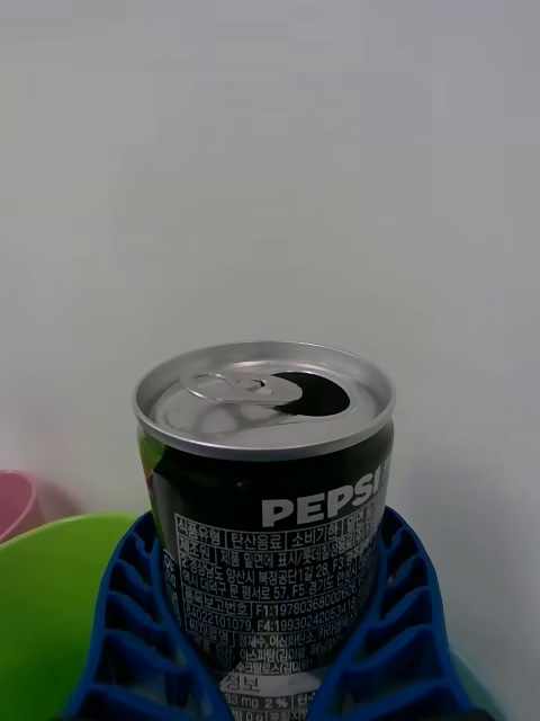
range delta the surface at (55, 397) minus the surface at (261, 126)	0.158 m.
distance camera to the surface at (68, 575)	0.315 m.
the surface at (68, 575) ↔ the surface at (403, 443) distance	0.260 m.
lens-to-surface at (424, 72) distance	0.152 m.
distance camera to the surface at (227, 196)	0.207 m.
distance from camera to the surface at (403, 443)	0.205 m.
the surface at (210, 260) depth (from camera)	0.225 m.
